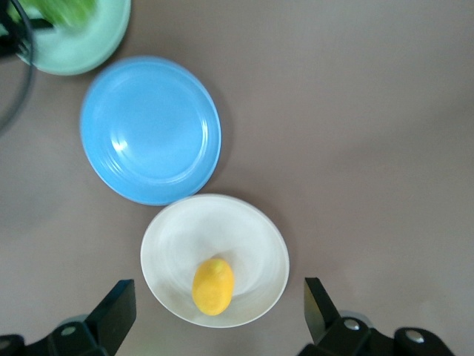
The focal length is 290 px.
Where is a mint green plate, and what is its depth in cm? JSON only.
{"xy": [67, 51], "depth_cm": 37.9}
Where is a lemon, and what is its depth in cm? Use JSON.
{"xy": [212, 283], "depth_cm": 40.2}
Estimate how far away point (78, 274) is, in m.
0.490
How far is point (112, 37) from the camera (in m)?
0.369
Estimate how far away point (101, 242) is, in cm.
46.8
